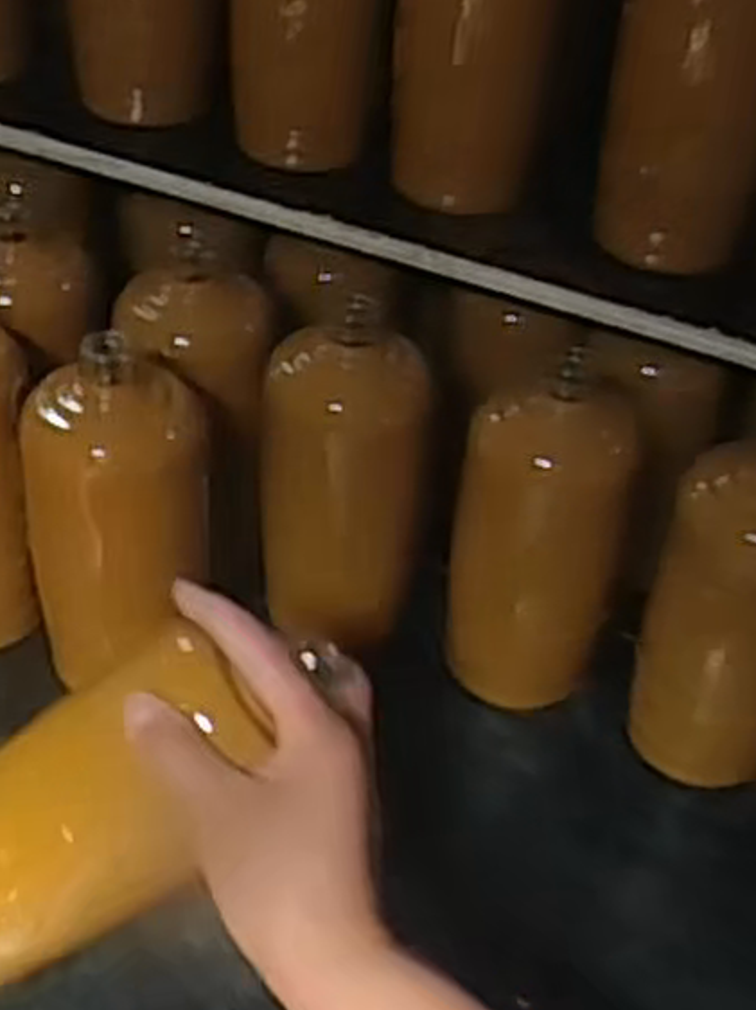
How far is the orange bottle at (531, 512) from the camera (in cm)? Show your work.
Opposite edges: (578, 357), (510, 712)
Physical size ≈ 18.0 cm
Size in the image = √((578 − 510)² + (712 − 357)²) = 361 px
Focal length ≈ 1390 px
Distance from the camera = focal length × physical size / size in the image = 1390 × 18.0 / 361 = 69.3 cm
